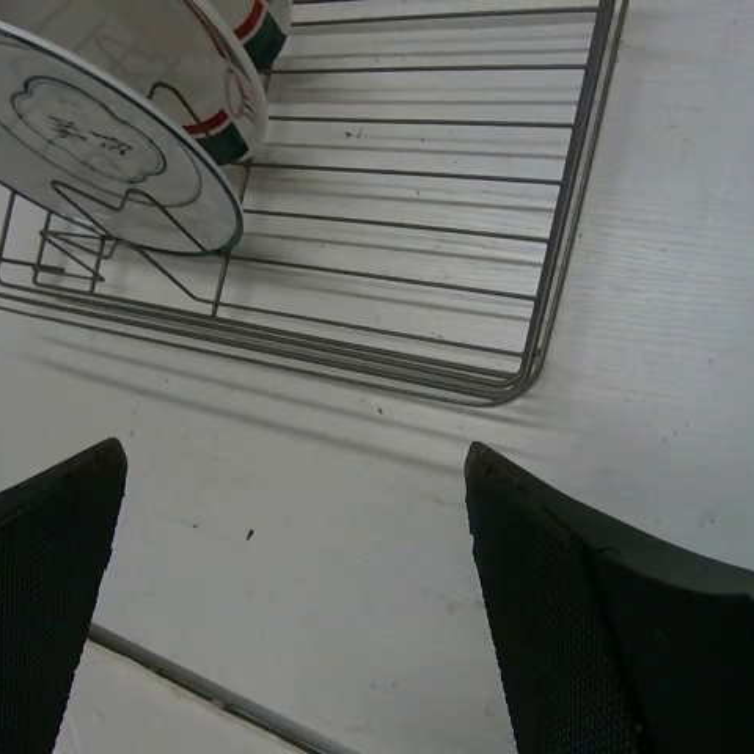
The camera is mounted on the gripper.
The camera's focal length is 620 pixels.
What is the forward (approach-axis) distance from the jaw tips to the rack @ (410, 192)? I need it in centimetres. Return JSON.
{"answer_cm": 24.1}

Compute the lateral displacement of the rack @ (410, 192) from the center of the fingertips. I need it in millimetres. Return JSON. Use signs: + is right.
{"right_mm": 59}

